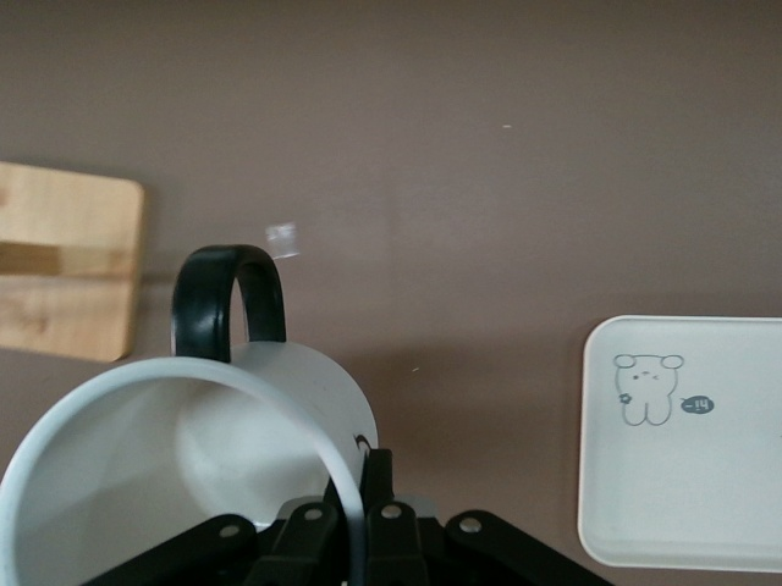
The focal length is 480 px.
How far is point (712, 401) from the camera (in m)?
0.412
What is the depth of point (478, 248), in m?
0.414
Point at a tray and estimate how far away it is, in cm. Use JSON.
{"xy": [679, 491], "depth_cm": 41.5}
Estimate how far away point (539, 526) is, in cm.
42.2
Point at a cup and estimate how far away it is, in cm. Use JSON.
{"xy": [164, 444], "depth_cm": 17.0}
